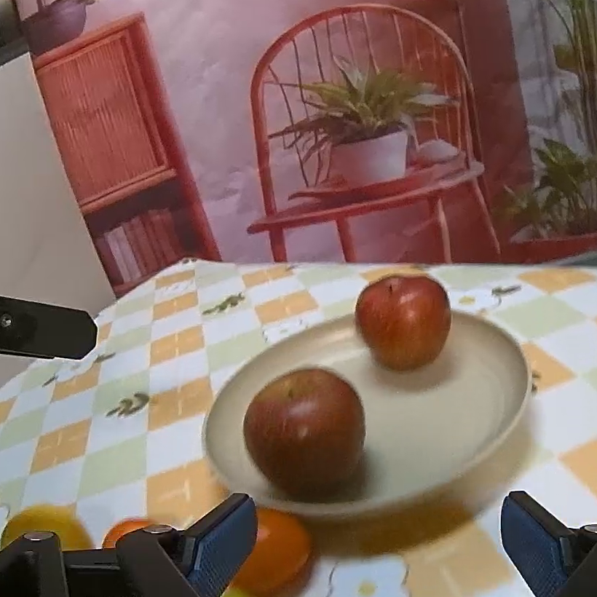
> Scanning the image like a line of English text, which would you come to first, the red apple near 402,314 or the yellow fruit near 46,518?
the yellow fruit
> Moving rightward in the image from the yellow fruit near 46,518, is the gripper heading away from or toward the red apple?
toward
